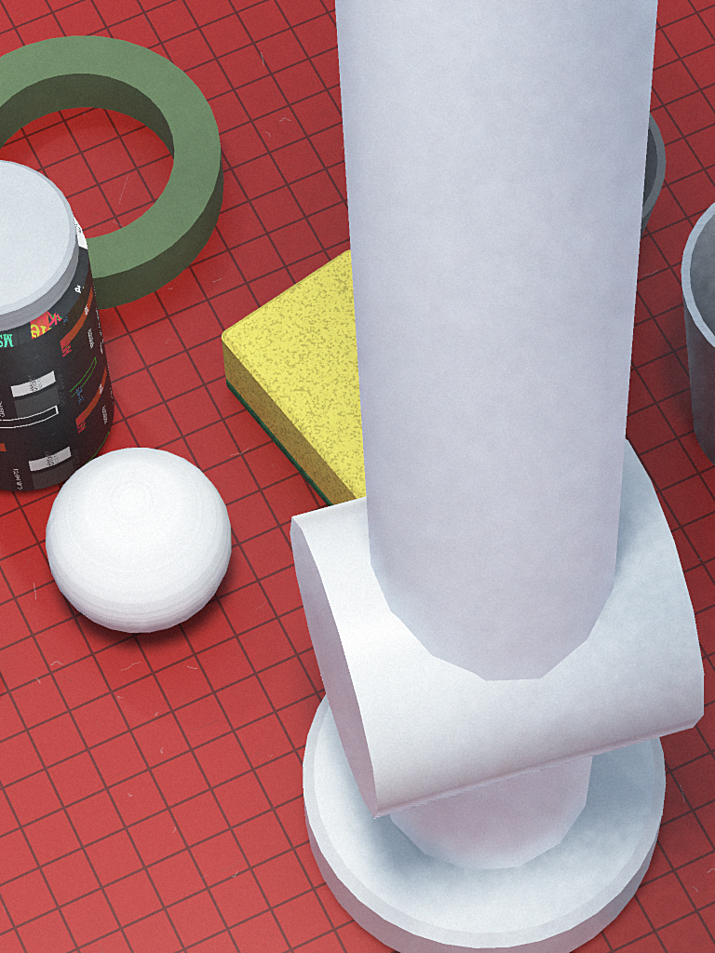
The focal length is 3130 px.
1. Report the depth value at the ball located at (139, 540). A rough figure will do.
109 cm
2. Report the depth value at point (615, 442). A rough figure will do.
85 cm
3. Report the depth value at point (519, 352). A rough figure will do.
77 cm
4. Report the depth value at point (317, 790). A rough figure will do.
108 cm
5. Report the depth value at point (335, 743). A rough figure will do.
109 cm
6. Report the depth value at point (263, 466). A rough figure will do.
117 cm
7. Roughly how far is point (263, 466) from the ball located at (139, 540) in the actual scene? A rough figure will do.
10 cm
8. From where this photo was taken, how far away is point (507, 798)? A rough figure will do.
101 cm
